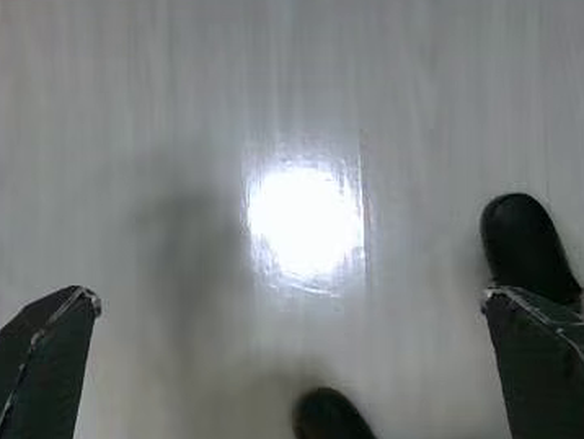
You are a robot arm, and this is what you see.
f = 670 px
Query: What is the depth value of the spot at 79,57? Report lengths in centimetres. Digits only.
Result: 66.7
Query: Please determine how far apart the spot at 142,10 and the spot at 302,278 are. Report lengths in centimetres. Digits only.
Result: 31.5
Query: How far does the camera sit from the spot at 309,69? Report lengths in centimetres. Digits only.
Result: 68.0
